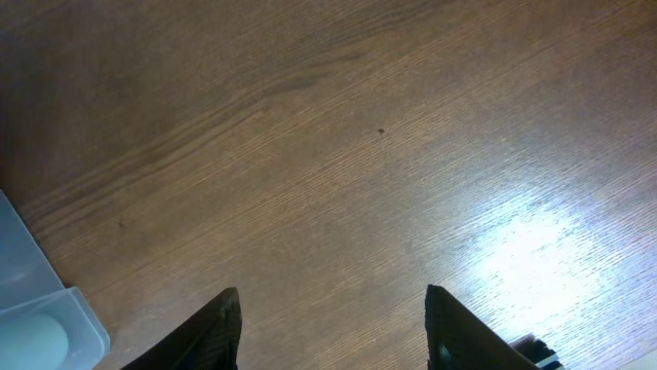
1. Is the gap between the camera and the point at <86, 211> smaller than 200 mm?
Nope
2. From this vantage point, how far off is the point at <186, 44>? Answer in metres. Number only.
0.305
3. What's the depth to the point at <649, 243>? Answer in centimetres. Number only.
30.8
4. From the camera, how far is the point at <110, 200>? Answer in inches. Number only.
12.3
